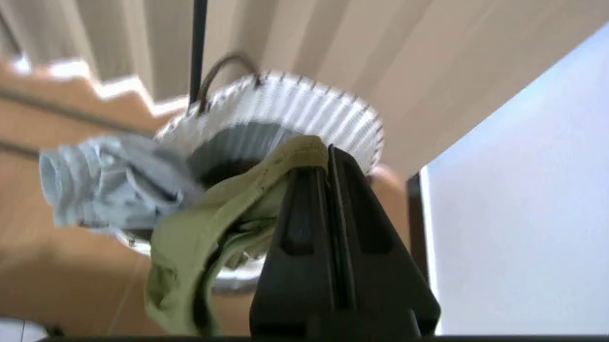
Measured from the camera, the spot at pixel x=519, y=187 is 79.7cm away.
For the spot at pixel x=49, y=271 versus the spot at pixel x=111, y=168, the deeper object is the spot at pixel x=49, y=271.
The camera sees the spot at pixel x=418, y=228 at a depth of 113.0cm.
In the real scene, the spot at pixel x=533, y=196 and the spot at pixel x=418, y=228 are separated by 42.5cm, point to point.
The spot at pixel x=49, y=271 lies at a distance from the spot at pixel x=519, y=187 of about 116.2cm.
